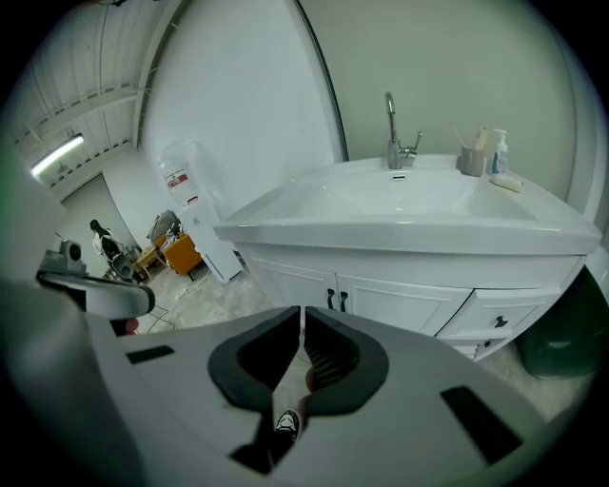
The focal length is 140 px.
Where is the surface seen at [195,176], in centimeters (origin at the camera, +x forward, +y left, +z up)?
(109.1, 101.5, 57.7)

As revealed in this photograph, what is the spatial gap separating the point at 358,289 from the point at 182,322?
1.666m

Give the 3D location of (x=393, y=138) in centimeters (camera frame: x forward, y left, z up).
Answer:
(40.1, -31.7, 35.5)

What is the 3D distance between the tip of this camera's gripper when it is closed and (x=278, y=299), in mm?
513

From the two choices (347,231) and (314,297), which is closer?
(347,231)

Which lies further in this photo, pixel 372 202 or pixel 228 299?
pixel 228 299

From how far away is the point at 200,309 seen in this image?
1.146 m

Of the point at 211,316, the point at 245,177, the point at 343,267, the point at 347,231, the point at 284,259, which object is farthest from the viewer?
the point at 211,316

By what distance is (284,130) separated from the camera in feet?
2.018

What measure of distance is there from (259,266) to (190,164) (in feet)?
4.339

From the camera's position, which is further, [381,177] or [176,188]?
[176,188]

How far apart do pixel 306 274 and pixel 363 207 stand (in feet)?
1.060

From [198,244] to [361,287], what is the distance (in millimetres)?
1401

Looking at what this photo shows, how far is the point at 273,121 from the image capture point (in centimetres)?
60.6

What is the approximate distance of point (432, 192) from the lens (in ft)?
1.251

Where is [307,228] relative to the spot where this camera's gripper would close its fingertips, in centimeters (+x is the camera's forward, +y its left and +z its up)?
(13.0, -1.3, 6.9)

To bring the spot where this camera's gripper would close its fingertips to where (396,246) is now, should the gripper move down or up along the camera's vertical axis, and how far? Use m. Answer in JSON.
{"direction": "up", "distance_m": 0.041}

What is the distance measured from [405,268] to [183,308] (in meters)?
1.916

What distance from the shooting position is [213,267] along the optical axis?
50.58 inches

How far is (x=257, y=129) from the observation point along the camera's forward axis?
0.670 m

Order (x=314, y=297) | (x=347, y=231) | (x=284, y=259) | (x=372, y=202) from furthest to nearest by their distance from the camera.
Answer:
1. (x=372, y=202)
2. (x=314, y=297)
3. (x=284, y=259)
4. (x=347, y=231)

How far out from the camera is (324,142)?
0.573 m

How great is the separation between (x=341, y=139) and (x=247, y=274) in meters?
1.444

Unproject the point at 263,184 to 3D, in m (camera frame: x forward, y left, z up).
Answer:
(0.883, 0.268, 0.353)

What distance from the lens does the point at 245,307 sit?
108.0cm

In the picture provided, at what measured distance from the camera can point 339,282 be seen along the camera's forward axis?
12.91 inches

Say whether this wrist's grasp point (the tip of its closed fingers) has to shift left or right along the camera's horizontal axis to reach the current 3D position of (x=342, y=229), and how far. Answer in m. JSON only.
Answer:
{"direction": "right", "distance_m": 0.063}
